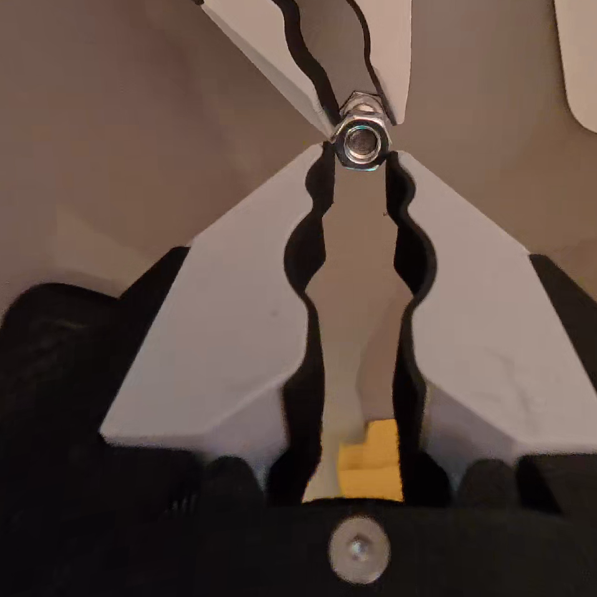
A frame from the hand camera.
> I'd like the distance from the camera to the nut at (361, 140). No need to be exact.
around 0.14 m
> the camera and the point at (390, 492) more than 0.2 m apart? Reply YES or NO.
YES
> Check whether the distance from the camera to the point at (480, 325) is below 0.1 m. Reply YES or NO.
YES
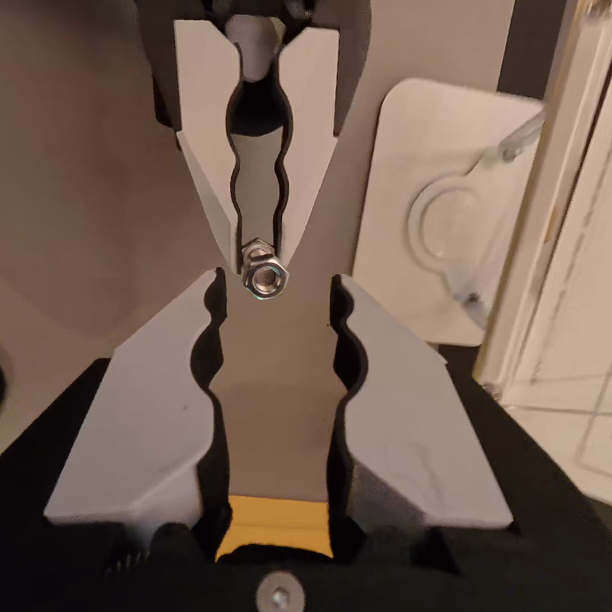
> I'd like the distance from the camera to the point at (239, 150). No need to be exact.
around 0.34 m
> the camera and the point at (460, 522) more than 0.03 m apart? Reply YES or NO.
YES
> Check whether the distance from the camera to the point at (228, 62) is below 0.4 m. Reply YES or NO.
YES
